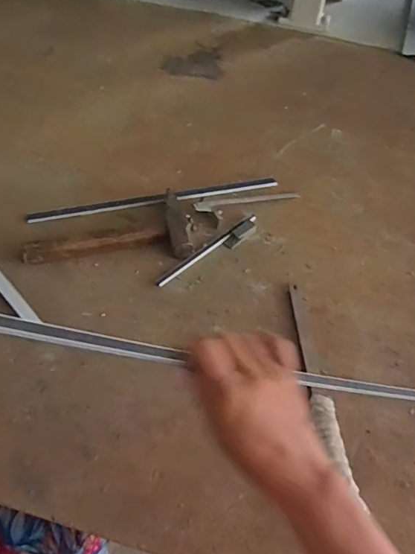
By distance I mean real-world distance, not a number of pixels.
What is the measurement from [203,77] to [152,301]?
603 millimetres

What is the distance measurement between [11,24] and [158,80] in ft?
1.19

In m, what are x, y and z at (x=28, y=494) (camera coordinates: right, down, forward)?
(-0.185, 0.224, 0.495)

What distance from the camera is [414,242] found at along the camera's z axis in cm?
73.7

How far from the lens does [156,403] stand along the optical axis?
55.1 cm

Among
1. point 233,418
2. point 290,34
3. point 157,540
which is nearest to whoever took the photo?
point 233,418

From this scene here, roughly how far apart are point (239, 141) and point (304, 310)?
382 millimetres

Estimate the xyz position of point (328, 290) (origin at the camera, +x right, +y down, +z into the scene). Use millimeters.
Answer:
(176, 19, 676)

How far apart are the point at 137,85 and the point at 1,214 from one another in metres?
0.44

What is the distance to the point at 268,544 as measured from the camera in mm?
470

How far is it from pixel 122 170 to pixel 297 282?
358 mm

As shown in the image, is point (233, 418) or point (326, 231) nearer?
point (233, 418)

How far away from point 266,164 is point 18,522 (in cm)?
64.6

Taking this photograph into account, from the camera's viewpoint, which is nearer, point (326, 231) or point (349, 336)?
point (349, 336)

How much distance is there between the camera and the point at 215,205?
753mm

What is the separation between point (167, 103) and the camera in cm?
94.7

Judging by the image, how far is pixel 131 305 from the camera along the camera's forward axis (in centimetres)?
64.3

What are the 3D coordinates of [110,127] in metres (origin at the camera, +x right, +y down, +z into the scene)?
(-0.181, -0.280, 0.877)

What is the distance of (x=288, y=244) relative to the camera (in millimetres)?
725

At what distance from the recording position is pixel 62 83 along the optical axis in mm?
933

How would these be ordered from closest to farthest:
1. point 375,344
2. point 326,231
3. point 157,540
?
point 157,540 → point 375,344 → point 326,231

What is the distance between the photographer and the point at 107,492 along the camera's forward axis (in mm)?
493

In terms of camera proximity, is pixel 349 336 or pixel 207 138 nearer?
pixel 349 336
